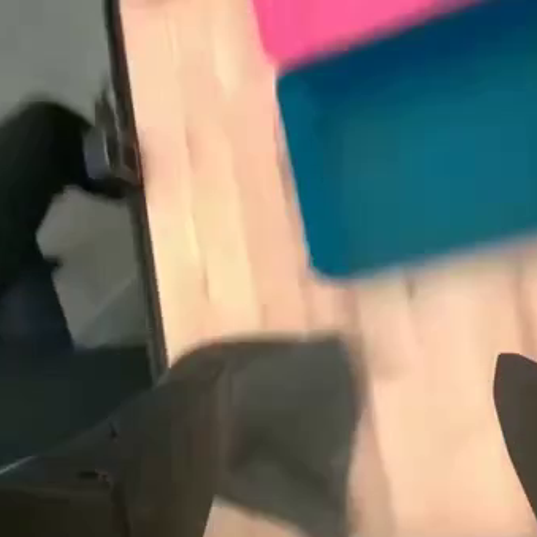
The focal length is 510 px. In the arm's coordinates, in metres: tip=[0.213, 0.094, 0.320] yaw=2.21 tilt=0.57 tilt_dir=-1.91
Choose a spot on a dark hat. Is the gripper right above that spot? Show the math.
Dark hat: at (290, 428)
Going straight down, the gripper lands at: (469, 349)
Gap right in the image: about -0.152 m
Gap up in the image: about -0.070 m
Image right, in the arm's axes = (cos(yaw), sin(yaw)) = (cos(2.21), sin(2.21)) = (-0.597, 0.803)
Image up, in the arm's axes = (-sin(yaw), cos(yaw)) = (-0.803, -0.597)
Move = gap right * image right + gap up * image up = -0.152 * (-0.597, 0.803) + (-0.070) * (-0.803, -0.597) = (0.147, -0.080) m
Goal = tip + move = (0.213, 0.094) + (0.147, -0.080) = (0.360, 0.014) m
Length of the move = sqrt(0.147^2 + (-0.080)^2) = 0.167 m
Lined up (within 0.02 m)? 0.167 >= 0.02, so no
